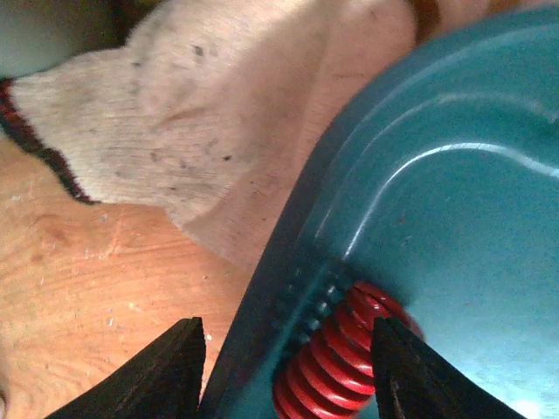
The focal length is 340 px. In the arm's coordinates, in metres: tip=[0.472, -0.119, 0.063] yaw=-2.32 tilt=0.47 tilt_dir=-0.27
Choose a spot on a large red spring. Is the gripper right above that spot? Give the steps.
Large red spring: pixel (325, 383)
Going straight down, the gripper lands at: (299, 314)
Gap right in the image ≈ 0.009 m
Gap up in the image ≈ -0.019 m
Image right, in the arm's axes = (cos(yaw), sin(yaw)) = (cos(-2.32), sin(-2.32)) = (-0.681, -0.732)
Image up, in the arm's axes = (-sin(yaw), cos(yaw)) = (0.732, -0.681)
Move = gap right · image right + gap up · image up = 0.009 · (-0.681, -0.732) + (-0.019) · (0.732, -0.681) = (-0.020, 0.006) m
Goal = tip + move = (0.472, -0.119) + (-0.020, 0.006) = (0.452, -0.113) m
Distance to move = √((-0.020)² + 0.006²) = 0.021 m
Lined up (within 0.02 m)? 0.021 ≥ 0.02, so no
